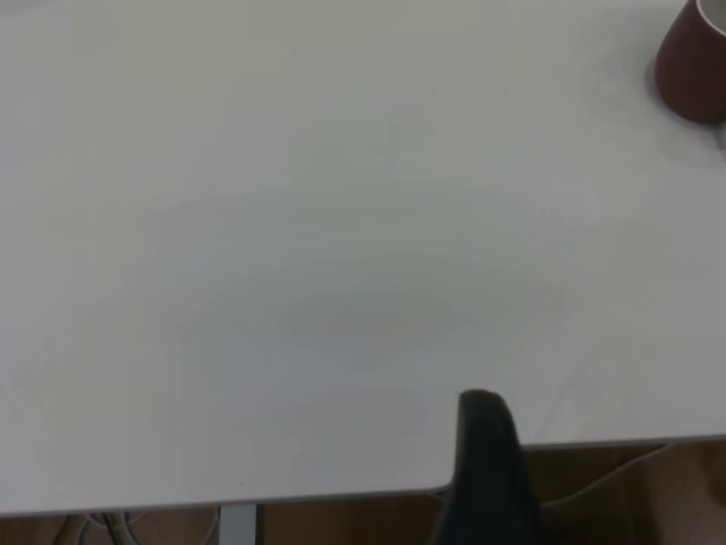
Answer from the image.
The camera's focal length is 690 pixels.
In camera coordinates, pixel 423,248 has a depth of 51.6 cm.
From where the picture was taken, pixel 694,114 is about 55.2 cm away.
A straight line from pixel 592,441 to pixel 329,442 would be 17.2 cm long.
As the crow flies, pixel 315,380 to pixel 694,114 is 36.2 cm.
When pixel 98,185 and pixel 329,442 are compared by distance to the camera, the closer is pixel 329,442.
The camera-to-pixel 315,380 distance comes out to 47.4 cm.
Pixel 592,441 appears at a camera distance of 45.7 cm.
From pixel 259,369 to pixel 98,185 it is 20.1 cm.
